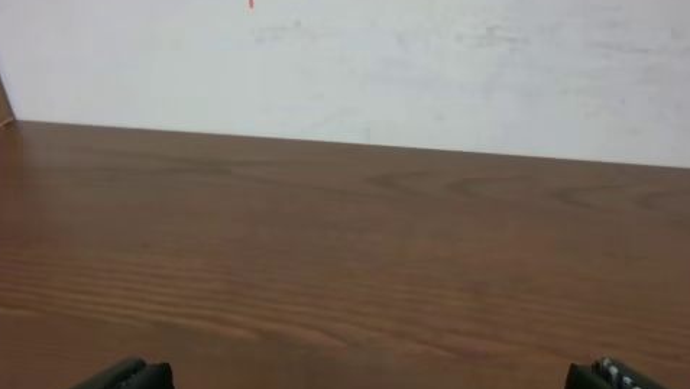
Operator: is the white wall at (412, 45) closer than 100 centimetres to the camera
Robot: yes
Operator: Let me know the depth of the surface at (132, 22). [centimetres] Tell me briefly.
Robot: About 59.8 centimetres.
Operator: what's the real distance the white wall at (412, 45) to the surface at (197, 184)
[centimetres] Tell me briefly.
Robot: Approximately 29.4 centimetres.
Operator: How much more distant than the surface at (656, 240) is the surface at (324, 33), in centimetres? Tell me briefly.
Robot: About 13.9 centimetres.
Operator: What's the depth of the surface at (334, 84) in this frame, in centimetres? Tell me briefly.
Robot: 59.4 centimetres or so.
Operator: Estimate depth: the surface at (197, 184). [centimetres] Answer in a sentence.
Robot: Its depth is about 52.3 centimetres.
